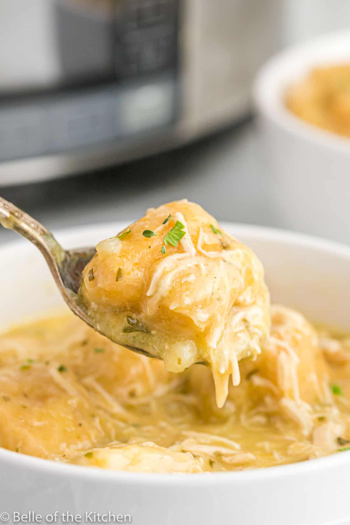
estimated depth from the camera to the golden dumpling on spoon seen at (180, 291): 29.8 centimetres.
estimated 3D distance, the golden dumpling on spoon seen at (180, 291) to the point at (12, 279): 9.4 centimetres.
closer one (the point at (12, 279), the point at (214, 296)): The point at (214, 296).
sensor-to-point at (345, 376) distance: 35.7 centimetres.
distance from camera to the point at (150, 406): 33.9 centimetres.
